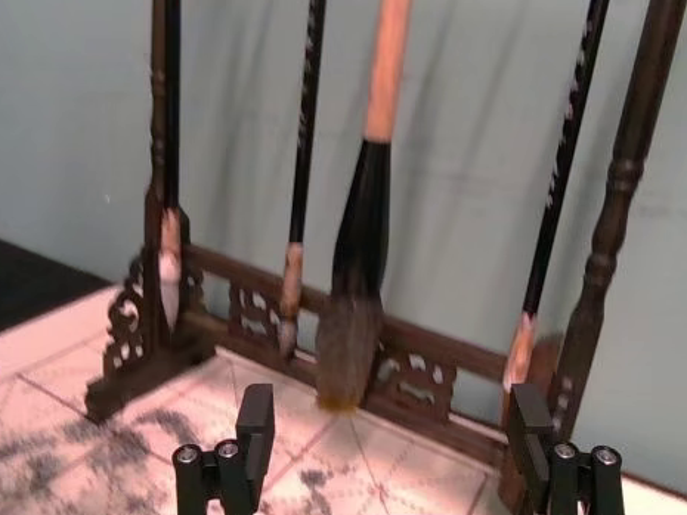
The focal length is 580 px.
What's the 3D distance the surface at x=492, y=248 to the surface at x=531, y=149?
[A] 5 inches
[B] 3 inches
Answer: B
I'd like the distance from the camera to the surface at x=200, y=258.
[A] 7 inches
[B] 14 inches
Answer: B
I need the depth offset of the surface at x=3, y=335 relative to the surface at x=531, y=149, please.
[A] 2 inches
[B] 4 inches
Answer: B
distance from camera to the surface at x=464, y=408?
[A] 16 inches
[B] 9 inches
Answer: A
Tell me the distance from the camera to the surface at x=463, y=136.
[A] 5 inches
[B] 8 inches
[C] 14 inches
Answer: C
